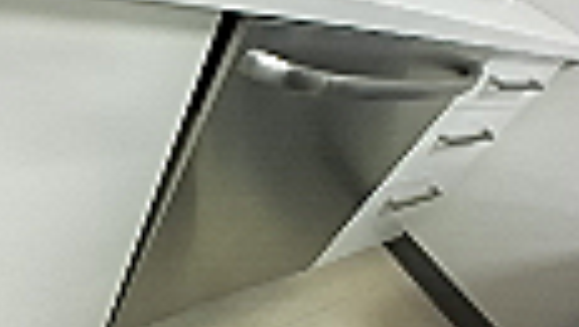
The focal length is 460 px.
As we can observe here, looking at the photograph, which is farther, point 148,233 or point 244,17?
point 148,233

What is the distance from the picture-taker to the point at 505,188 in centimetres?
136.2

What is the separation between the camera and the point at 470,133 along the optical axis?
1.212 metres

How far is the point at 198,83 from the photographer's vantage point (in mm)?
544

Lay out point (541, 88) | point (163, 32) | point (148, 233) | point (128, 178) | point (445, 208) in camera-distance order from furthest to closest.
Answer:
point (445, 208)
point (541, 88)
point (148, 233)
point (128, 178)
point (163, 32)

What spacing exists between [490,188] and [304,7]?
1.080 m

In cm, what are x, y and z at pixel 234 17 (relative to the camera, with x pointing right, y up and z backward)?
(-6.0, 15.6, -49.2)

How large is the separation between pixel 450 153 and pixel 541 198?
300 mm

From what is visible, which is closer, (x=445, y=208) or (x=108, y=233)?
(x=108, y=233)

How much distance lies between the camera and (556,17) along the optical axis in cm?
125.1

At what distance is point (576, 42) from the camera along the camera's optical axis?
111.5cm

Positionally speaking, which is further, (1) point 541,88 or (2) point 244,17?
(1) point 541,88

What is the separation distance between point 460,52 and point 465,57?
2.9cm

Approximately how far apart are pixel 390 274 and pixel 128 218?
1.179m

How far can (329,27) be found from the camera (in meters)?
0.561

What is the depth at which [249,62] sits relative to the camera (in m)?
0.518

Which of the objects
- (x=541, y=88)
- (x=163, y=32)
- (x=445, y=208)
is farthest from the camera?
(x=445, y=208)

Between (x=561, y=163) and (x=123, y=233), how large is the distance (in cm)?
113.8

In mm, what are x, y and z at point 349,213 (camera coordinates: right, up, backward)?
(147, -126, -1145)

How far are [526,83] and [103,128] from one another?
100.0 cm

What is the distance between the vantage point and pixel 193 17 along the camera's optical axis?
0.467 m

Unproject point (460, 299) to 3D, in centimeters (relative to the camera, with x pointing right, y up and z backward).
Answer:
(53.4, -42.9, -146.9)

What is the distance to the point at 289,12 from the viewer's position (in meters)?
0.501
